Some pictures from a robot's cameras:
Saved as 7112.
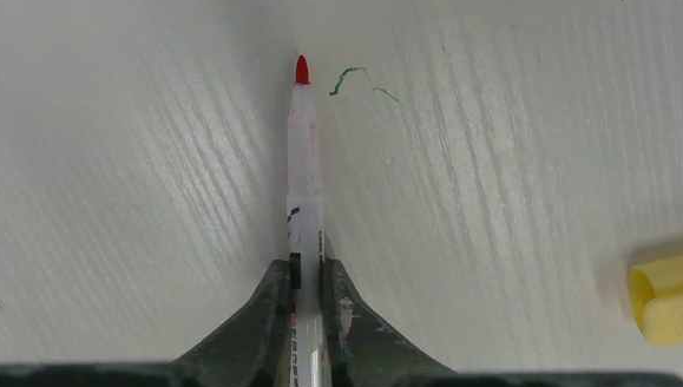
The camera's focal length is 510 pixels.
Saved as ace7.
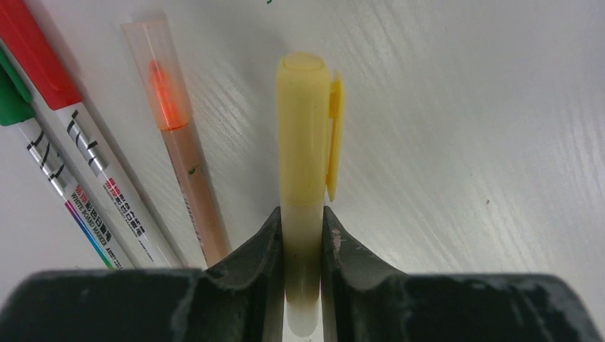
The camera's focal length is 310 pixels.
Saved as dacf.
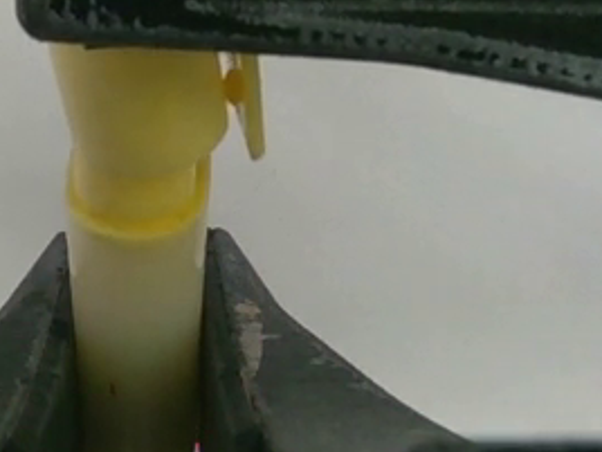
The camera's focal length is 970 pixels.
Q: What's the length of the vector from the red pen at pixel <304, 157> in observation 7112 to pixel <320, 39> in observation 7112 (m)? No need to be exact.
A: 0.03
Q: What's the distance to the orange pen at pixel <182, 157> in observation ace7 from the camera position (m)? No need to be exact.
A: 0.13
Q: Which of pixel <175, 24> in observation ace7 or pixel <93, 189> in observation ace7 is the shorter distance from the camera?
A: pixel <175, 24> in observation ace7
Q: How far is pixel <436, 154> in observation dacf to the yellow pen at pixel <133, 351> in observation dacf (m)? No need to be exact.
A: 0.32
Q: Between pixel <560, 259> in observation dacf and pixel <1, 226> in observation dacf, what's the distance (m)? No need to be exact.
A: 0.22
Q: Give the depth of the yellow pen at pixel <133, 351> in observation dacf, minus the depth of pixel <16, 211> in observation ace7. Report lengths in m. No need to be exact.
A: -0.04
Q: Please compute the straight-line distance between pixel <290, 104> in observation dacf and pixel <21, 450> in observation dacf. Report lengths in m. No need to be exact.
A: 0.35
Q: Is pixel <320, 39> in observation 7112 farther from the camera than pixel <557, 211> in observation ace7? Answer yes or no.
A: No
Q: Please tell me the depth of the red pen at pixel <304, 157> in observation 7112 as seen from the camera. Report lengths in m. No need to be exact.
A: 0.13
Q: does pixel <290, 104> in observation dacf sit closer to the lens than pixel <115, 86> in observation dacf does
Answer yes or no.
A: No
